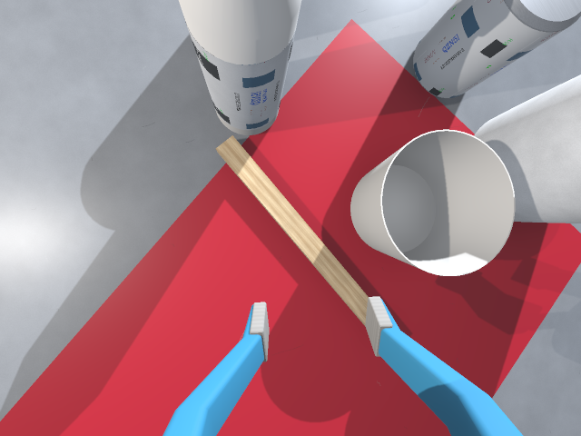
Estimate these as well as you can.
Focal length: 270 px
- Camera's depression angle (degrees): 82
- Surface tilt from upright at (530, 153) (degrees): 1
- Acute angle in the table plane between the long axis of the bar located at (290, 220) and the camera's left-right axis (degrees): 50
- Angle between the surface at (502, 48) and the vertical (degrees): 0
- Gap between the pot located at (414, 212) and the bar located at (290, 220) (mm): 34
